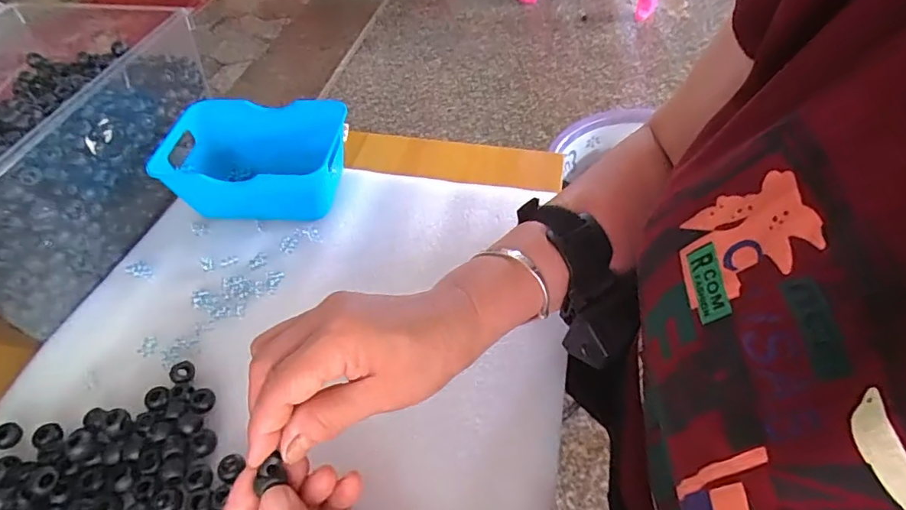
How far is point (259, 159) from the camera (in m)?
0.436
